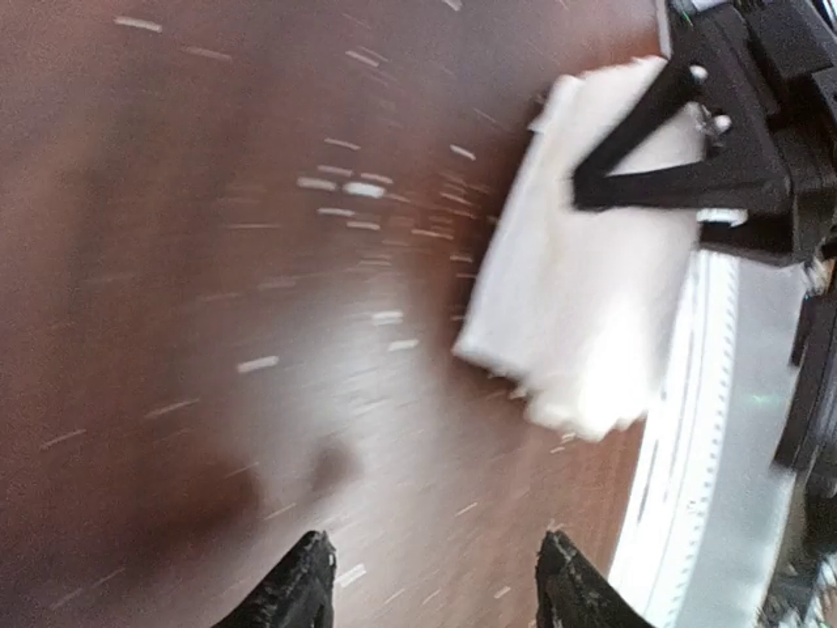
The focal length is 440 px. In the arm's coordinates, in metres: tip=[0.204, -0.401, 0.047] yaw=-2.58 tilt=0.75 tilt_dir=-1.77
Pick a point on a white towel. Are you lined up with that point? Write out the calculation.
White towel: at (573, 306)
Going straight down, the gripper lands at: (363, 508)
Gap right in the picture: about 0.057 m
Gap up in the picture: about 0.063 m
Picture right, in the arm's axes = (cos(yaw), sin(yaw)) = (cos(-2.58), sin(-2.58)) = (-0.846, -0.533)
Picture up, in the arm's axes = (-sin(yaw), cos(yaw)) = (0.533, -0.846)
Move = gap right * picture right + gap up * picture up = 0.057 * (-0.846, -0.533) + 0.063 * (0.533, -0.846) = (-0.015, -0.084) m
Goal = tip + move = (0.204, -0.401) + (-0.015, -0.084) = (0.189, -0.485) m
Distance to move = sqrt((-0.015)^2 + (-0.084)^2) = 0.085 m
Lined up (within 0.02 m)? 0.085 >= 0.02, so no
